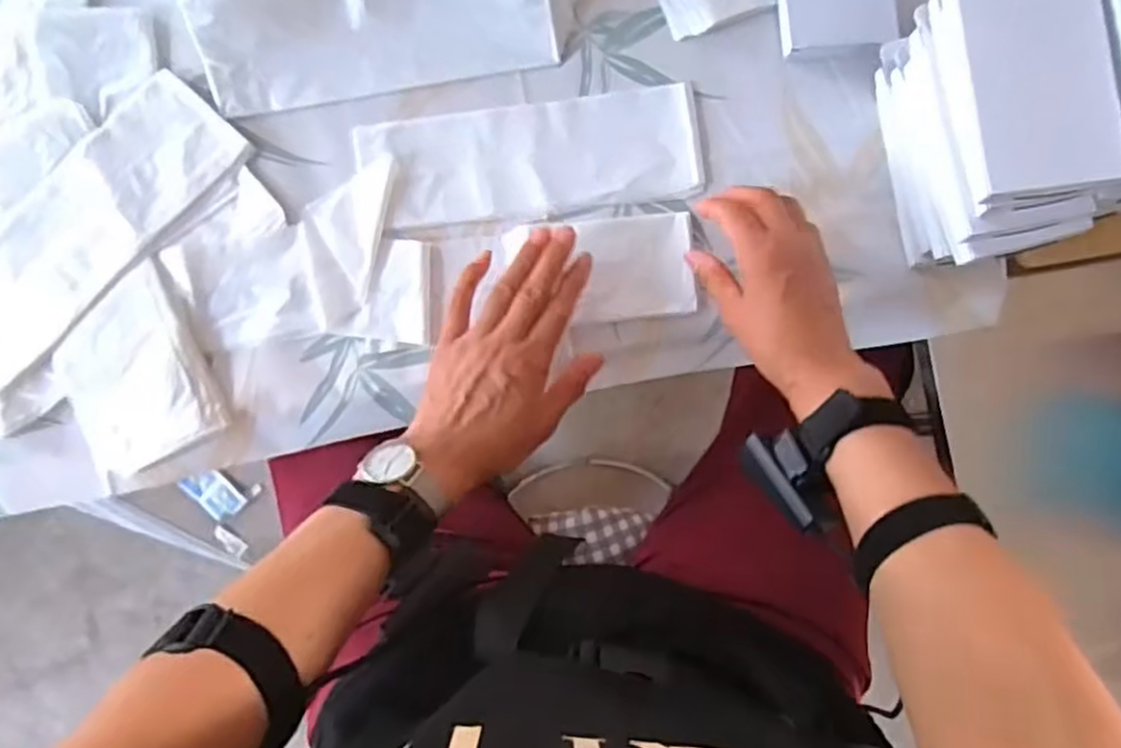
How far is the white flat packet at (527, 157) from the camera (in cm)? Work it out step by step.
Edge pixels: (355, 161), (698, 115)
Real size ≈ 25.8 cm
Apparent size = sqrt((698 - 355)^2 + (161 - 115)^2) = 346 px
Focal length ≈ 750 px
Depth = focal length * real size / apparent size = 750 * 25.8 / 346 = 55.9 cm
